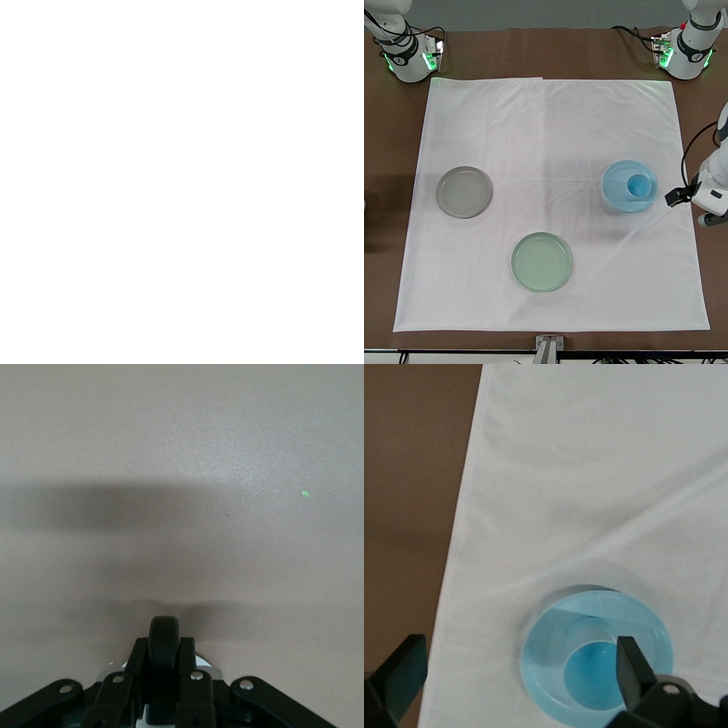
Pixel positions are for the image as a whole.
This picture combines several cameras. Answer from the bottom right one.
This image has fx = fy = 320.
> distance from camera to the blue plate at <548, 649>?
Somewhere near 39.9 cm.
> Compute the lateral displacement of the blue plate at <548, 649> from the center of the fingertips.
Just about 1.9 cm right.
